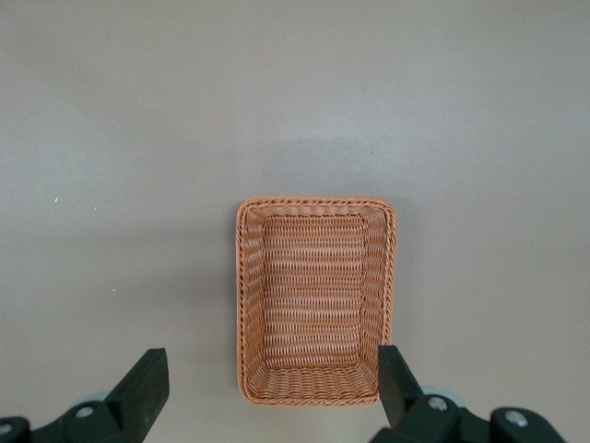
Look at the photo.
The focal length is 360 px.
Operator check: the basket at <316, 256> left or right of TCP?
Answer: Right.
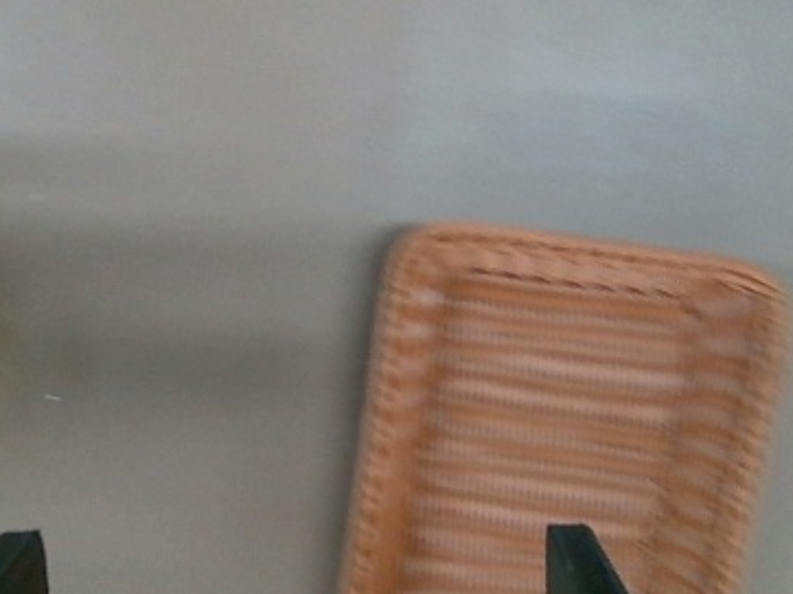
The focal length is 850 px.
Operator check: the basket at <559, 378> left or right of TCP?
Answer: Right.
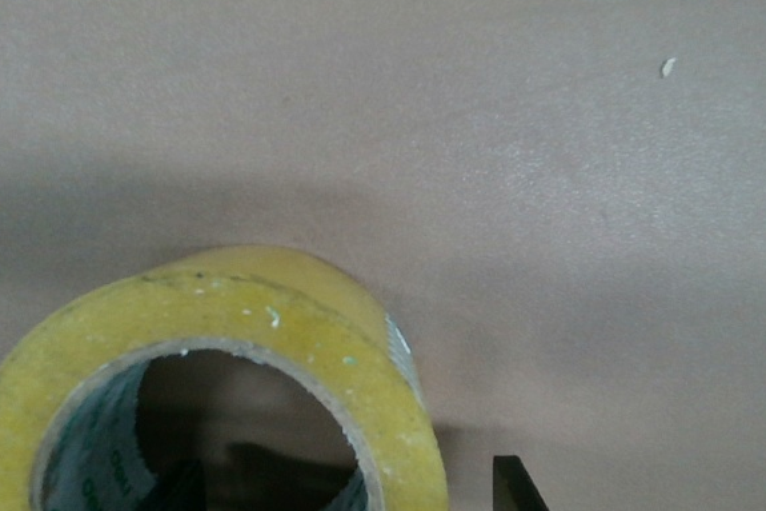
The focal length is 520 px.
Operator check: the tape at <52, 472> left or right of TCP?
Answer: Left.
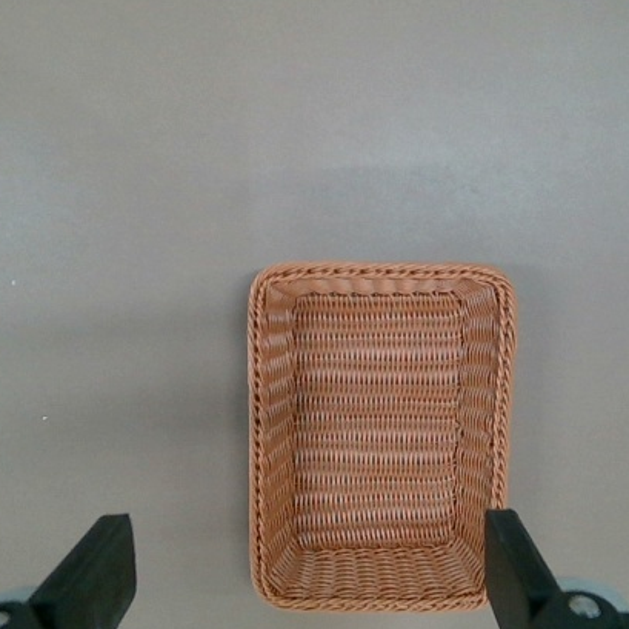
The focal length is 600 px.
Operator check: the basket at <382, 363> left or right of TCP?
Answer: Right.
